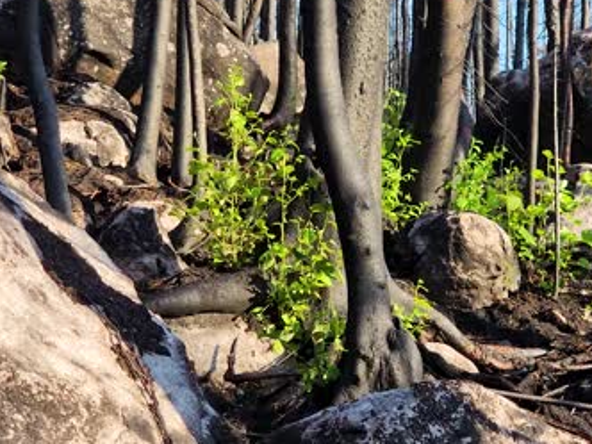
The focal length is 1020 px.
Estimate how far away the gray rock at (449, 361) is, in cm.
550.0
